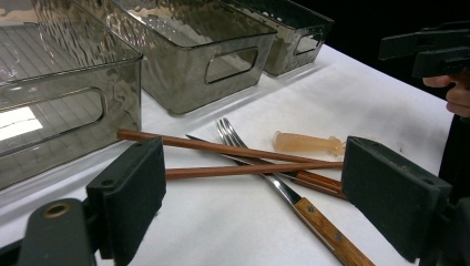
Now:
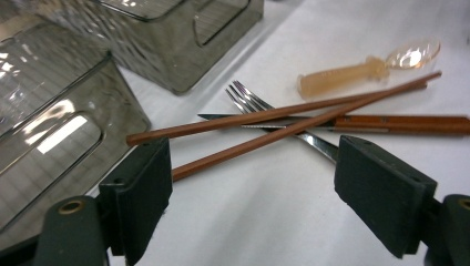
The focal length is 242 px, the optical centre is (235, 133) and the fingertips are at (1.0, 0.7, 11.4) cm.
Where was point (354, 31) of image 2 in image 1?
[324, 117]
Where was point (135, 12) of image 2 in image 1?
[167, 37]
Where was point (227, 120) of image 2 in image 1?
[211, 145]
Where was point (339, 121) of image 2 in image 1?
[301, 174]
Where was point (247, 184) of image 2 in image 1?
[212, 203]
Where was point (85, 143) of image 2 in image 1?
[83, 118]
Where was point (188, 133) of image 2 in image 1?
[175, 145]
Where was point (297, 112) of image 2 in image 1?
[268, 158]
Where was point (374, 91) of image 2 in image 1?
[331, 161]
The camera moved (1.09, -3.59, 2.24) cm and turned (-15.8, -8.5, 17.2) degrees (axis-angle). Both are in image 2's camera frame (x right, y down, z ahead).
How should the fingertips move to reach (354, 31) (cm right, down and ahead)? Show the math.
Same point in image 1: (324, 117)
Lens distortion: small
Without the rotation = (324, 117) rotated by (15.8, 8.5, -17.2) degrees = (355, 8)
Disparity in y = 8 - 31 = -23 px
Pixels from centre = 8 - 133 = -125 px
Depth = (focal length · move down - pixels from centre · move ahead) / disparity = (242 · (-3.59) - (-125) · 2.24) / (-23) = (-868.78 - (-280)) / (-23) = -588.78 / (-23) = 25.6 cm
Right of the camera ≈ 12.8 cm
Down from the camera ≈ -10.9 cm
Offset = (right, down, depth) - fingertips = (12.8, -10.9, 25.6) - (1.0, 0.7, 11.4) = (11.8, -11.6, 14.2) cm
Between the fingers? no
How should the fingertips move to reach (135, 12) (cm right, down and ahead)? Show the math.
Same point in image 1: (167, 37)
Lens distortion: small
Without the rotation = (167, 37) rotated by (15.8, 8.5, -17.2) degrees = (159, -21)
Disparity in y = -21 - 12 = -33 px
Pixels from centre = -21 - 133 = -154 px
Depth = (focal length · move down - pixels from centre · move ahead) / disparity = (242 · (-3.59) - (-154) · 2.24) / (-33) = (-868.78 - (-344.96)) / (-33) = -523.82 / (-33) = 15.9 cm
Right of the camera = (x - centre x) · depth / focal length = (135 - 235) · 15.9 / 242 = -6.6 cm
Down from the camera = (y - centre y) · depth / focal length = (12 - 133) · 15.9 / 242 = -8.0 cm
Offset = (right, down, depth) - fingertips = (-6.6, -8.0, 15.9) - (1.0, 0.7, 11.4) = (-7.6, -8.7, 4.5) cm
Between the fingers? no
